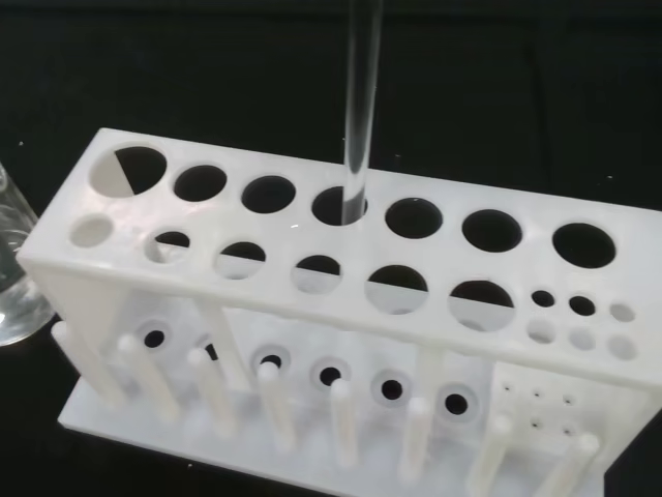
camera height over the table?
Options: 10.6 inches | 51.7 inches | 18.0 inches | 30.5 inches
10.6 inches
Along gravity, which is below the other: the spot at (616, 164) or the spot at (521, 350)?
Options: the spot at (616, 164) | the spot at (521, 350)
the spot at (616, 164)
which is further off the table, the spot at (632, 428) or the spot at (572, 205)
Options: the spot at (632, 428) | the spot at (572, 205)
the spot at (572, 205)
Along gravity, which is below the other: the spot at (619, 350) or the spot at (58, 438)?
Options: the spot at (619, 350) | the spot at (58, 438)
the spot at (58, 438)
